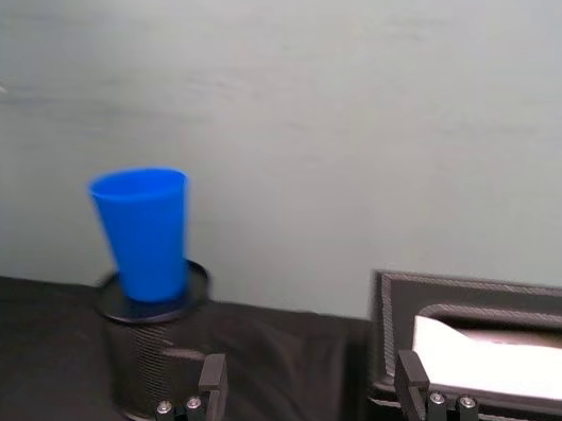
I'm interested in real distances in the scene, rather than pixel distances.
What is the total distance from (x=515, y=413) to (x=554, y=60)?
0.546m

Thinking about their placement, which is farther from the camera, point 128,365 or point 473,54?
point 473,54

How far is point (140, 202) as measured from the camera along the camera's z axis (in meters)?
0.251

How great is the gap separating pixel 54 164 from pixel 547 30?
31.89 inches

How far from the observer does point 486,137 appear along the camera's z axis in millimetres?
626

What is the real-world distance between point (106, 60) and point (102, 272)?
1.350 feet

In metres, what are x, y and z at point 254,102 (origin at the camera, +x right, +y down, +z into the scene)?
(-0.041, -0.169, 0.662)

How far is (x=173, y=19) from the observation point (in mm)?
634

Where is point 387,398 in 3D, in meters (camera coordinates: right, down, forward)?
(0.057, 0.101, 0.218)

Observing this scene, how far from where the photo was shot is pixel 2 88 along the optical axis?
723mm

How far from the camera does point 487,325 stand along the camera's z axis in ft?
0.909

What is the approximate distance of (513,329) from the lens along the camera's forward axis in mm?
274

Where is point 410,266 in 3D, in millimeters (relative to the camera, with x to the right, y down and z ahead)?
(227, 99, 727)

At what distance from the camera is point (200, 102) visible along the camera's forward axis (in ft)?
2.215

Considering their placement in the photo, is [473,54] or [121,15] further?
[121,15]

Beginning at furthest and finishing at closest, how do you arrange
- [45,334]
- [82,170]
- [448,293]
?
[82,170], [45,334], [448,293]

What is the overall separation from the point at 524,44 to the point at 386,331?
50.7 centimetres

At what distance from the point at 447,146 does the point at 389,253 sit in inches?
8.01

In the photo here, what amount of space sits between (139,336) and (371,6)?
1.739 ft

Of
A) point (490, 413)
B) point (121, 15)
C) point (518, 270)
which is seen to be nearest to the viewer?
point (490, 413)

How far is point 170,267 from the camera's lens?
282 mm

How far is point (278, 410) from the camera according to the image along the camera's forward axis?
314mm
